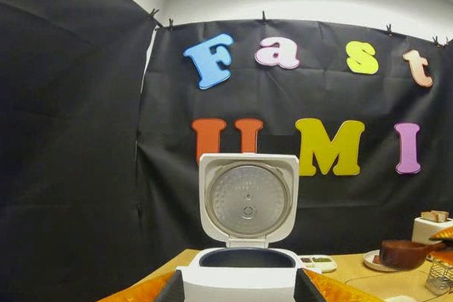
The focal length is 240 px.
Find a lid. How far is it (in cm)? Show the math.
Pixel: (247, 181)
Endpoints: (199, 200), (296, 200)
Apparent size = 296 − 199 = 97 px
Real size ≈ 23.4 cm
Depth = focal length × real size ÷ apparent size = 240 × 23.4 ÷ 97 = 57.9 cm
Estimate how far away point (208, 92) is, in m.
1.12
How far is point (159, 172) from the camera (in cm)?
108.4
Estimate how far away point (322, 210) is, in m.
1.09
